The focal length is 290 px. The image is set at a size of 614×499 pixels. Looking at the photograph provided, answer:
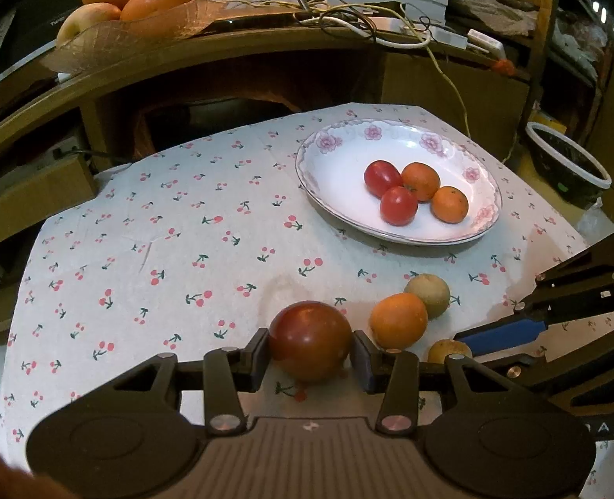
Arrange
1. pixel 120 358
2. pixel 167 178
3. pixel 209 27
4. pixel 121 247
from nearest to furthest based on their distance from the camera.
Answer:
pixel 120 358, pixel 121 247, pixel 167 178, pixel 209 27

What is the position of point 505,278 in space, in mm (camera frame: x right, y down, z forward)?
(157, 21, 192)

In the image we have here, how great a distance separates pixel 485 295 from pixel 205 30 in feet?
1.555

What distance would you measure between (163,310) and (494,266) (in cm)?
25.0

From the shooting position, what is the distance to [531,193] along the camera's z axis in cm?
27.0

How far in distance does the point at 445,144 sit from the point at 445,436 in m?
0.292

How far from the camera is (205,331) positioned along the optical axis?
6.50 inches

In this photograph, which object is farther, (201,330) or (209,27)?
(209,27)

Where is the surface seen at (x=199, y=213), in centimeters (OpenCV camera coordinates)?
(-9.2, -3.1, 23.6)

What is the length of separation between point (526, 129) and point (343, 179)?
565 millimetres

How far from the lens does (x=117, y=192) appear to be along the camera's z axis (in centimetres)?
26.5

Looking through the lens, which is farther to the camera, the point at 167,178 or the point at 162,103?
the point at 162,103

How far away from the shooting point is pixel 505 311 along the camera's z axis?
172 millimetres

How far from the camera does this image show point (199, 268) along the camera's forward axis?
0.650 feet

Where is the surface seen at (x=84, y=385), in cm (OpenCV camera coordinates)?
(-14.3, 8.4, 13.0)

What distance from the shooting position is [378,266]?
201 millimetres

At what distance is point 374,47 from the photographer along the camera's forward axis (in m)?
0.343

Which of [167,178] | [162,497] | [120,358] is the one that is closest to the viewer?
[162,497]

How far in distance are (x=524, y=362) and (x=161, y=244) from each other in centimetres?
24.8

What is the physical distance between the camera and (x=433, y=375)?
8.9 centimetres

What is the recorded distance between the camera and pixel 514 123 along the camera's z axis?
51.9 cm

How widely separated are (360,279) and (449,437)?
149 mm

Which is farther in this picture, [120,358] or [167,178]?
[167,178]
